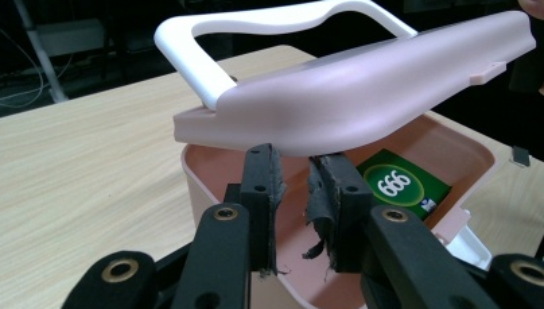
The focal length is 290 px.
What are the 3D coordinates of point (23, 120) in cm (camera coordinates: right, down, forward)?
(-36.4, -4.9, 41.9)

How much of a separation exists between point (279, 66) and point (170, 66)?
1562 mm

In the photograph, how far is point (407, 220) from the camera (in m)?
0.07

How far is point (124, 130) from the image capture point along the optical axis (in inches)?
16.64

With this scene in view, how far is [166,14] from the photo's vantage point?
137.9 cm

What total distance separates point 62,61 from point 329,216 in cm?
202.8

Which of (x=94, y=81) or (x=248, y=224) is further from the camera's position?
(x=94, y=81)

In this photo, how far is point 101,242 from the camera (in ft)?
0.93

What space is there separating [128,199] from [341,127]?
30.3 cm

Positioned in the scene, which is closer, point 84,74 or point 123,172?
point 123,172

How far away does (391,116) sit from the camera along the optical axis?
0.10 m

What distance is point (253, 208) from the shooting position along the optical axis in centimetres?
7.6

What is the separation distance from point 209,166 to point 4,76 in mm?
2078

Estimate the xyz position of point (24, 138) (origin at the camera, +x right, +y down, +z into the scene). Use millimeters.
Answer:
(-337, -22, 390)

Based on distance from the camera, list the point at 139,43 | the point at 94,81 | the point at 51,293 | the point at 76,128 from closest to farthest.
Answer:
the point at 51,293, the point at 76,128, the point at 139,43, the point at 94,81

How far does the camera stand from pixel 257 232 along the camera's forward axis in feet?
0.25

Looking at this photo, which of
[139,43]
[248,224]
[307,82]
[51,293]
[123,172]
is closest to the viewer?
[248,224]

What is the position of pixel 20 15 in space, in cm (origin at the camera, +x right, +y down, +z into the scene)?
(-108.2, -59.8, 123.2)

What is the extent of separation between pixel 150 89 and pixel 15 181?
25.0 cm

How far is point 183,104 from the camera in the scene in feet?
1.61

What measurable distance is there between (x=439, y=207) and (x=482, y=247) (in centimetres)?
9.4

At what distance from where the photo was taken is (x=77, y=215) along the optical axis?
1.001 feet

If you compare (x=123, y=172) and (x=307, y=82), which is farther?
(x=123, y=172)
